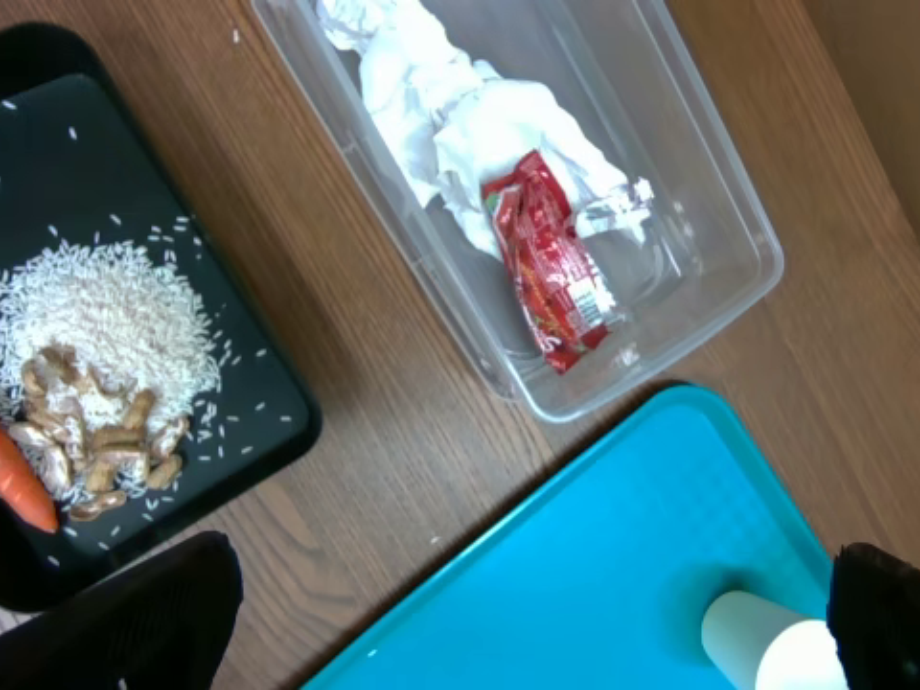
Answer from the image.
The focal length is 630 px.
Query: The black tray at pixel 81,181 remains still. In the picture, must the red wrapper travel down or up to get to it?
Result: up
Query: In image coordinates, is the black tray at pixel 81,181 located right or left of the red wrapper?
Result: left
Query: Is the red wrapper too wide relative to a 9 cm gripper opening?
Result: No.
